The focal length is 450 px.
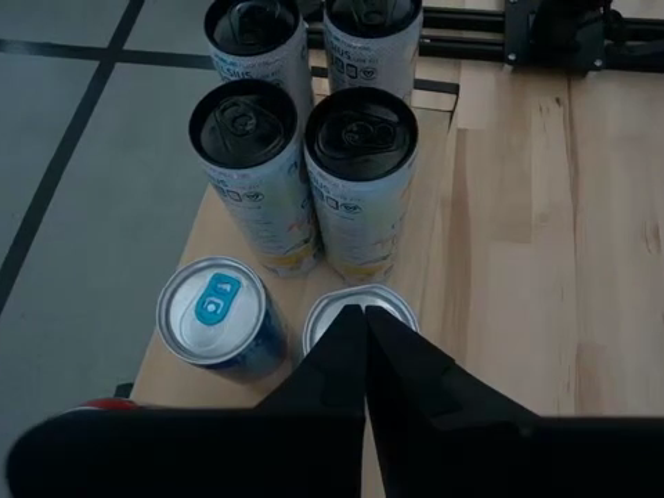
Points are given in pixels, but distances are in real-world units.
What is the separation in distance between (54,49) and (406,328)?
7.572 ft

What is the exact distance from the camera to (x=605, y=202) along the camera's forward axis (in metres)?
0.519

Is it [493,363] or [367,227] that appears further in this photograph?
[493,363]

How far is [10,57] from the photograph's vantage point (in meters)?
1.880

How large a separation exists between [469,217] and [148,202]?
129.2 centimetres

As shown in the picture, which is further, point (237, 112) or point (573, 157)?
point (573, 157)

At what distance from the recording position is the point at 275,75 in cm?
25.3

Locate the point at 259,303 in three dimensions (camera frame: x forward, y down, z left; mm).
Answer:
(208, 25, 34)

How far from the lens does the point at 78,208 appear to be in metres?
1.555

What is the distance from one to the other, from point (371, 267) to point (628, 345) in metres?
0.322

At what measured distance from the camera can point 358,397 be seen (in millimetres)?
63

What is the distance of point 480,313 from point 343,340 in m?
0.429

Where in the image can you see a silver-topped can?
[325, 313]

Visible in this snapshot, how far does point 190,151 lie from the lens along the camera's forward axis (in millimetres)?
1607

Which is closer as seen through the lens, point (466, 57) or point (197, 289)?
point (197, 289)

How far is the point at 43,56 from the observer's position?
1.868 m

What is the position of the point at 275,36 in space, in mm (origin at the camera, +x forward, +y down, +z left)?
(247, -117, 31)

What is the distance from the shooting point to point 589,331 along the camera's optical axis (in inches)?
18.22
